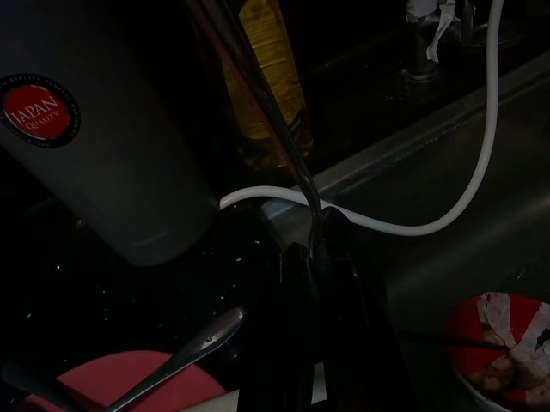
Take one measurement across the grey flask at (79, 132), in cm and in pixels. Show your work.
Physical size ≈ 10.8 cm
Opposite edges: (22, 164), (155, 92)
Apparent size = √((155 - 22)² + (164 - 92)²) = 151 px
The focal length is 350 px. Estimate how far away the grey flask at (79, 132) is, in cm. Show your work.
Depth = focal length × physical size / apparent size = 350 × 10.8 / 151 = 25.0 cm
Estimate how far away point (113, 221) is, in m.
0.293
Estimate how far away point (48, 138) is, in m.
0.233
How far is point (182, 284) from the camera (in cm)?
28.3
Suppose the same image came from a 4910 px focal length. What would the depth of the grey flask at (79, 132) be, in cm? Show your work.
Depth = focal length × physical size / apparent size = 4910 × 10.8 / 151 = 351.2 cm
